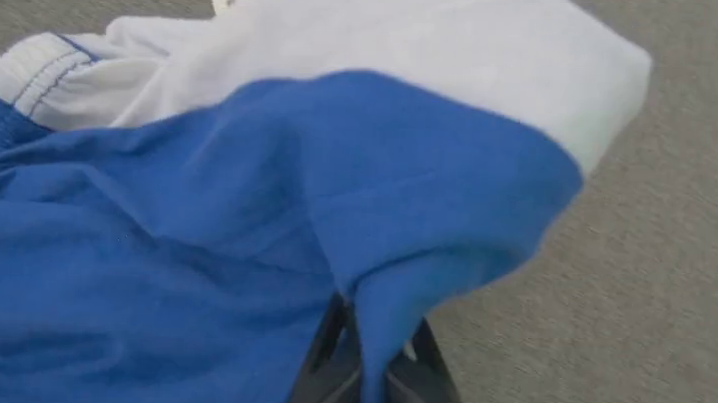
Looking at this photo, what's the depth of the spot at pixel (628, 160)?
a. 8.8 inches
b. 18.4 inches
a. 8.8 inches
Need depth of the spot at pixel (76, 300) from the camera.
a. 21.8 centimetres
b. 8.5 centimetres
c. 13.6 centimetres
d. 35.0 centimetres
c. 13.6 centimetres
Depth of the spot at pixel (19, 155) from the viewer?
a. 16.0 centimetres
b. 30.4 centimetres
a. 16.0 centimetres
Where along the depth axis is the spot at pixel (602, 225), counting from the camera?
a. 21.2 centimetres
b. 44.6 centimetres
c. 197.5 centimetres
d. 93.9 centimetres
a. 21.2 centimetres
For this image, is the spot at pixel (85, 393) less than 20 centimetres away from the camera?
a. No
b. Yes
b. Yes
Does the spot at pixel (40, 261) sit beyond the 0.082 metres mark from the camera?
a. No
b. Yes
b. Yes
